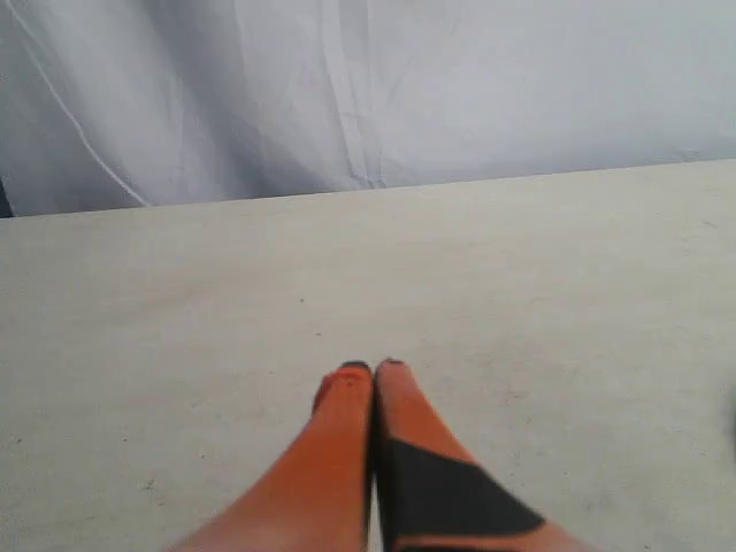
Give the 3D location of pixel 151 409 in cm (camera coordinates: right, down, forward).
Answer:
(-14.2, 10.5, 37.5)

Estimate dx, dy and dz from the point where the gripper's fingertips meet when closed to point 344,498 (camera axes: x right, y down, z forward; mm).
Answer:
(-4, -2, -51)

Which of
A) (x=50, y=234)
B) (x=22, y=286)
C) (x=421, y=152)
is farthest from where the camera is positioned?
(x=421, y=152)

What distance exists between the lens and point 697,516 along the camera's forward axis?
30.9 centimetres

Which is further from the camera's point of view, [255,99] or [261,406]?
[255,99]

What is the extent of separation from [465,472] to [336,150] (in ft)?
2.24

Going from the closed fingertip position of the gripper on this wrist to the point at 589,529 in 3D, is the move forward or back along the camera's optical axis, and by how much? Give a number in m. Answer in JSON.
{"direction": "forward", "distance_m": 0.182}

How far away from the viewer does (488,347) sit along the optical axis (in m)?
0.43

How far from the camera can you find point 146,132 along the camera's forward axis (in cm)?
68.6

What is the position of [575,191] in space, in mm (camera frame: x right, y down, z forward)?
(264, -75, 719)

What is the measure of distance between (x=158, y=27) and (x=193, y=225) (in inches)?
8.81

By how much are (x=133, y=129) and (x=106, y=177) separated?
0.07 m

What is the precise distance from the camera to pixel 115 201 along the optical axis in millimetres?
724

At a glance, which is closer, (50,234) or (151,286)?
(151,286)

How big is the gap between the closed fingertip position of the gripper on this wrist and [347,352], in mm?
313

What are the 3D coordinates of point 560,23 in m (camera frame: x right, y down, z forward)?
(0.244, -0.286, 0.720)

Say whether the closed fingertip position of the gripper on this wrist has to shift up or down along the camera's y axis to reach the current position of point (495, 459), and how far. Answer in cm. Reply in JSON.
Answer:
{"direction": "down", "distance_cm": 9.3}

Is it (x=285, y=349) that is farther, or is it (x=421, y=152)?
(x=421, y=152)

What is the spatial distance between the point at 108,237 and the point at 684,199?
0.67 m

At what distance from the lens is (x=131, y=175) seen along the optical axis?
27.92 inches

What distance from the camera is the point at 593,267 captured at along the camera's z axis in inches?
21.57

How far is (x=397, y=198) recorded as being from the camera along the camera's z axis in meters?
0.69

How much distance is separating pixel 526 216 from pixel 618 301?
0.579 ft

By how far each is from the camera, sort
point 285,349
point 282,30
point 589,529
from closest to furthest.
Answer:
point 589,529
point 285,349
point 282,30

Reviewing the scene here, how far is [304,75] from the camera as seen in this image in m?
0.68

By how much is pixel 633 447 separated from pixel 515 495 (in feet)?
0.29

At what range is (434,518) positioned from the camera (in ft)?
0.21
